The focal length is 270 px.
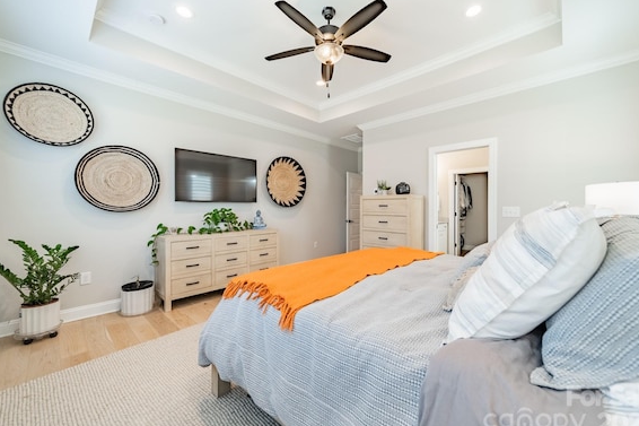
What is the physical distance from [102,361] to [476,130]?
4.29 m

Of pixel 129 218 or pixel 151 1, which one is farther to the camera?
pixel 129 218

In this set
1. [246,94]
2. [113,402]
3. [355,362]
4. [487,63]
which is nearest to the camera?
[355,362]

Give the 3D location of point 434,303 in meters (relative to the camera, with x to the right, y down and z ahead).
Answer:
(0.54, 0.42, 1.27)

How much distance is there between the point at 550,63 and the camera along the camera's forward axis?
252 centimetres

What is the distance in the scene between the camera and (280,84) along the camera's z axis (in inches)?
137

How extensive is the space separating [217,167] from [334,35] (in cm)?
236

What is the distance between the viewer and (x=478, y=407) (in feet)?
2.16

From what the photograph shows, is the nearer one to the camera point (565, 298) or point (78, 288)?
point (565, 298)

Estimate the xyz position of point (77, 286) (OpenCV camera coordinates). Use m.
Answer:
(-2.44, 0.74, 2.75)

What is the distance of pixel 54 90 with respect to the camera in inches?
101

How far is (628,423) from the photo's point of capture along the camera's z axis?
1.83ft

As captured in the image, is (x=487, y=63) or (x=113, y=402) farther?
(x=487, y=63)

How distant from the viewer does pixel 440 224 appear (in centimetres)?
469

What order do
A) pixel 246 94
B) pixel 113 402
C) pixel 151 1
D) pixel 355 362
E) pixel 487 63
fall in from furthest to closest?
pixel 246 94
pixel 487 63
pixel 151 1
pixel 113 402
pixel 355 362

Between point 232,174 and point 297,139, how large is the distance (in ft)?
4.82

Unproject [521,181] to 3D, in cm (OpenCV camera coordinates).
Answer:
(226, -36, 299)

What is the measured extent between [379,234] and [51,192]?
371 centimetres

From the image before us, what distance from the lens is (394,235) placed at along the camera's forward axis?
12.2 ft

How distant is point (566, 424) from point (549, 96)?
337 cm

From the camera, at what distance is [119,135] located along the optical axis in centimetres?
295

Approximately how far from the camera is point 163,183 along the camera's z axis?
3.28 m

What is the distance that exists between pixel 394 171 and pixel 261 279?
3.14m
